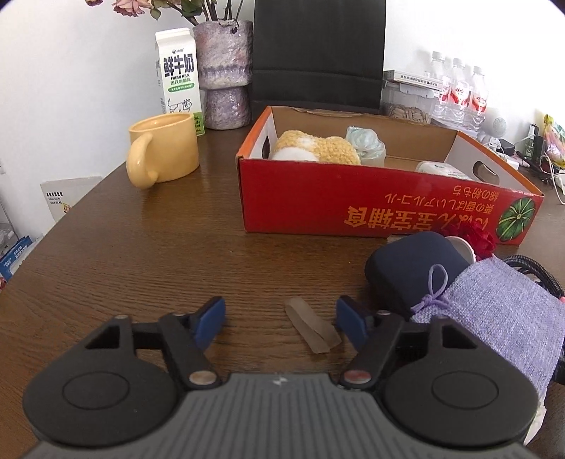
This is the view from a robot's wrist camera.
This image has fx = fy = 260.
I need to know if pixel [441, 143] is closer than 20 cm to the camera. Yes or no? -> No
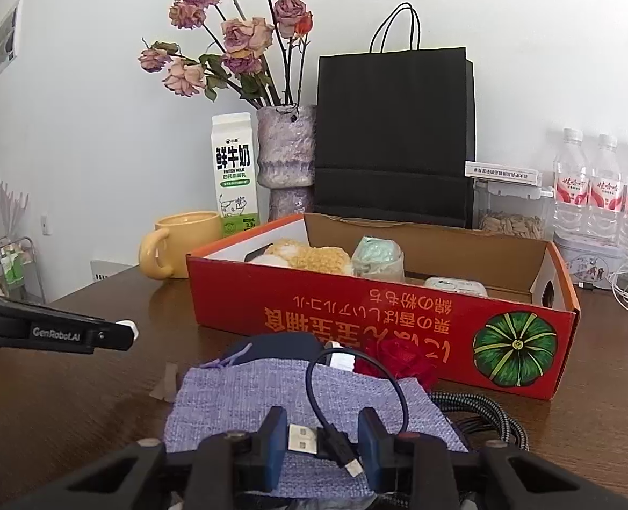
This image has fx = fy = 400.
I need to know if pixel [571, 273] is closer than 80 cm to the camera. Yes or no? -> Yes
